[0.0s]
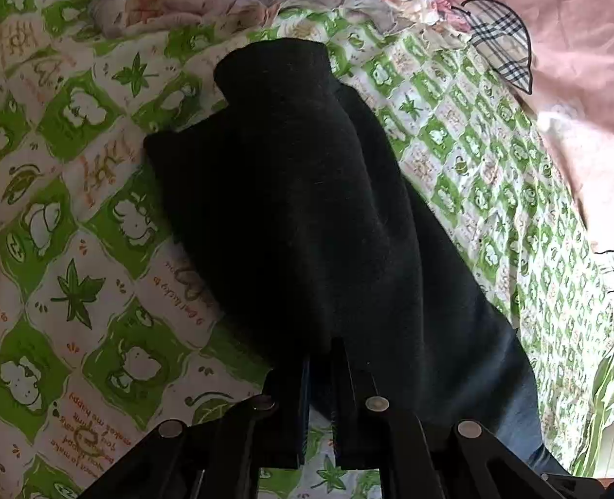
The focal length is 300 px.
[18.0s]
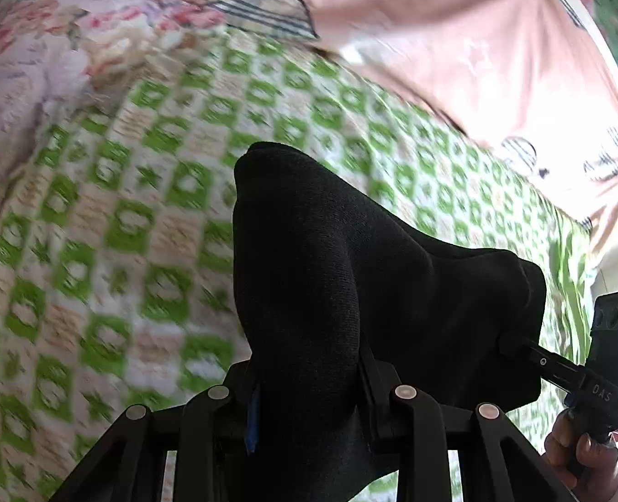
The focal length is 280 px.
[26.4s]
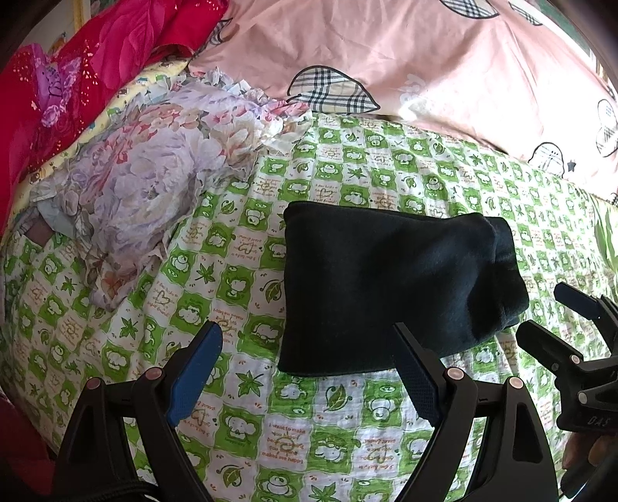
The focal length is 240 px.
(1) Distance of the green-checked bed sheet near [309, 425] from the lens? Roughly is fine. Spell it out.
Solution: Sixteen centimetres.
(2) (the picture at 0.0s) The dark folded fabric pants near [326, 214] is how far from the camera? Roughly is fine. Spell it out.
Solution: Twelve centimetres.
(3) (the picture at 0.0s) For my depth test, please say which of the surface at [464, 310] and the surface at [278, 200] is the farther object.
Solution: The surface at [464, 310].
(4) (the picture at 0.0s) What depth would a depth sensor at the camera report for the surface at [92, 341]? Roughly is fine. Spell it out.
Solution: Ten centimetres.
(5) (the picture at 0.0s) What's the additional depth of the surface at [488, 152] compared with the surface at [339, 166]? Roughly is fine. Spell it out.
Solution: Seventeen centimetres.
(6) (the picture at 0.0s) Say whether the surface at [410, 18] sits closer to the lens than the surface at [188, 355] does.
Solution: No.
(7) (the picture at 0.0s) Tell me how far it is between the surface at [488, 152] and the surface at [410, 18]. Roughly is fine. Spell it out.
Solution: Twenty centimetres.
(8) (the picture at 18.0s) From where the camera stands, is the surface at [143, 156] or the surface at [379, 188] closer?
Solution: The surface at [143, 156].
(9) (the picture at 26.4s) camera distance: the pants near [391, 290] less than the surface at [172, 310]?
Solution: Yes.
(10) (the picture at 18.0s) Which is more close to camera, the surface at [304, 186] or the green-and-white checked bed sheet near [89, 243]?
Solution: The surface at [304, 186].
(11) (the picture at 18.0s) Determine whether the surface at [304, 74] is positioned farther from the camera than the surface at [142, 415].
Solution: Yes.
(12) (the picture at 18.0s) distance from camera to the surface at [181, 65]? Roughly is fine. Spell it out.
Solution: Twenty-five centimetres.
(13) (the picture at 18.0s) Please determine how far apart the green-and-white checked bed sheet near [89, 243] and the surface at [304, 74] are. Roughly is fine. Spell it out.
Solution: Thirty-one centimetres.
